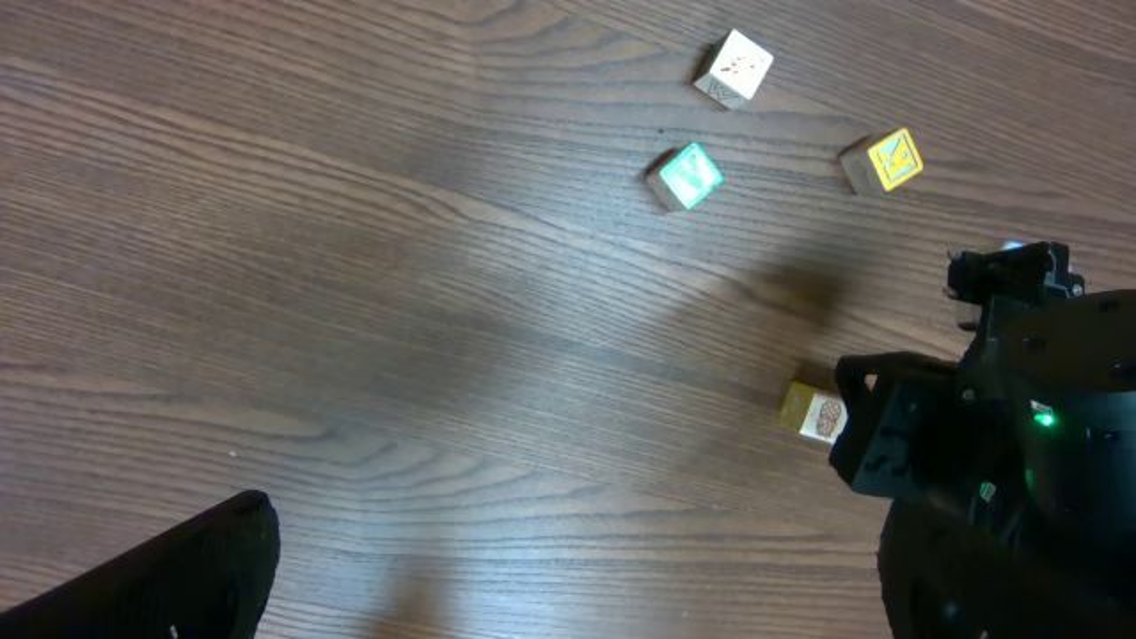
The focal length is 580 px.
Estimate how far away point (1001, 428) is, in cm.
23.9
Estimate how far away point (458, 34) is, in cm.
34.1
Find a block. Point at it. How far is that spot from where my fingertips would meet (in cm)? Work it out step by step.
Where the fingertips would meet: pixel (564, 524), depth ~ 9.5 cm
Block: pixel (732, 77), depth ~ 33.7 cm
Forward = object depth - fingertip depth = 33.7 - 9.5 = 24.2 cm
Right of the fingertips ~ 9.6 cm
Down from the fingertips ~ -17.6 cm
Total distance = sqrt(forward**2 + right**2 + down**2) = sqrt(24.2**2 + 9.6**2 + (-17.6)**2) = 31.4 cm
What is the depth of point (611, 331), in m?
0.379
